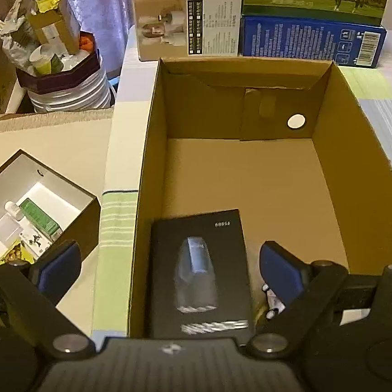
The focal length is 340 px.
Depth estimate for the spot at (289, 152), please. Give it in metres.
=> 0.443 m
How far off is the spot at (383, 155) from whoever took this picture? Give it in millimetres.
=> 269 mm
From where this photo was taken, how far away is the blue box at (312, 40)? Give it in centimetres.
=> 53.5 cm
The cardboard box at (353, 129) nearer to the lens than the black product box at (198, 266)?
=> no
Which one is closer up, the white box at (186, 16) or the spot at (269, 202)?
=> the spot at (269, 202)
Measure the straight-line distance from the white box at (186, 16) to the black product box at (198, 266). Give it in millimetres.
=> 424 mm
